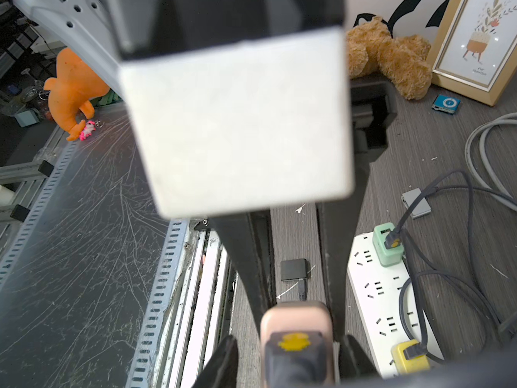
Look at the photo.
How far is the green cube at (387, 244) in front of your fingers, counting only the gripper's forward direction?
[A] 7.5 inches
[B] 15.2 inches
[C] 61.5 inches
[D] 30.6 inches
A

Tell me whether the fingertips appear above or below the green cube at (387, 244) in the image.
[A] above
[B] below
B

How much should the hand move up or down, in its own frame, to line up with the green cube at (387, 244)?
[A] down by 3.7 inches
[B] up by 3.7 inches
A

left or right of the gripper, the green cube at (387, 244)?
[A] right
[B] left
A

